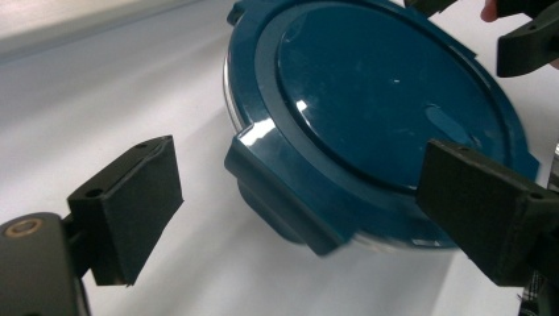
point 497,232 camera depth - 67 millimeters
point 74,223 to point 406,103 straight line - 119 millimeters
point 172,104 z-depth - 172 millimeters
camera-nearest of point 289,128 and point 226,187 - point 289,128
